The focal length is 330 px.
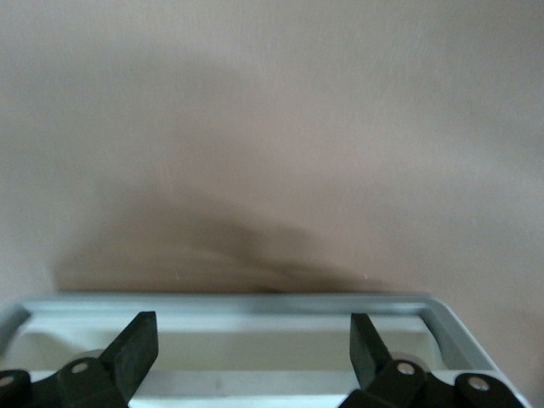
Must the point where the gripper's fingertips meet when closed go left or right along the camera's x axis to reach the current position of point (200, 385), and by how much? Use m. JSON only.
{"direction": "left", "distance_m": 0.021}

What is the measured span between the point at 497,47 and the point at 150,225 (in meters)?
0.214

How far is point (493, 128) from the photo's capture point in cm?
17.8

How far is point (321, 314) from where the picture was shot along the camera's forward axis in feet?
0.674

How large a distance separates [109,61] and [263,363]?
192mm

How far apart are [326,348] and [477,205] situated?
12.5 cm

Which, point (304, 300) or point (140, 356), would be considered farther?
point (304, 300)

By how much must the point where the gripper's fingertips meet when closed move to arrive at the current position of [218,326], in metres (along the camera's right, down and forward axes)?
(-0.024, 0.009, 0.033)

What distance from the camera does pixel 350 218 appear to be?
20.1 centimetres

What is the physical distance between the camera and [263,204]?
0.198m

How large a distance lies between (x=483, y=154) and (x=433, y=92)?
0.154 feet

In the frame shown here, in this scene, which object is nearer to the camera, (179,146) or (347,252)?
(179,146)

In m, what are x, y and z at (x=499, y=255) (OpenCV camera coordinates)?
(0.143, 0.030, 0.208)

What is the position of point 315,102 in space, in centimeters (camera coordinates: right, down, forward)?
(2.2, -5.6, 17.5)

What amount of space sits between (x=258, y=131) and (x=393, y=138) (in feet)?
0.243

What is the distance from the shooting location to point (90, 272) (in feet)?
0.723

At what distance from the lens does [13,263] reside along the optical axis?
0.218m

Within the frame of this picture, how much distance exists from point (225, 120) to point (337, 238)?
0.320 ft

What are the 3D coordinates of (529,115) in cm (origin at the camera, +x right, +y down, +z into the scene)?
(13.7, -5.0, 17.5)

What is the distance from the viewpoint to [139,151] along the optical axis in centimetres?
18.8

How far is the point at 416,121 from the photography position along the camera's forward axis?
17.7 centimetres

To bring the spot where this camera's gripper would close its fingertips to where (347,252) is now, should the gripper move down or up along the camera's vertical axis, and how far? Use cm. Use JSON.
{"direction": "up", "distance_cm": 3.3}

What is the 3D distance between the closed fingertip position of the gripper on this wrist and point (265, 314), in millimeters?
39

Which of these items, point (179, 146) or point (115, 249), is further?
point (115, 249)

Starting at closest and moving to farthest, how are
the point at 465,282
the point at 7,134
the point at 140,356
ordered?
the point at 140,356 < the point at 7,134 < the point at 465,282

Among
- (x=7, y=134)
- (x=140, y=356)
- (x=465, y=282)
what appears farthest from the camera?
(x=465, y=282)

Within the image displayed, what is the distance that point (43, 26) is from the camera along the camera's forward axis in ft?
0.537
